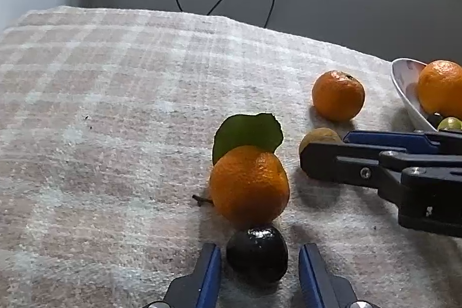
| nearer the camera, the dark plum or the leaf | The dark plum |
| estimated width of the dark plum | 2.5 cm |
| the checked tablecloth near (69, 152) distance to camera | 14.1 cm |
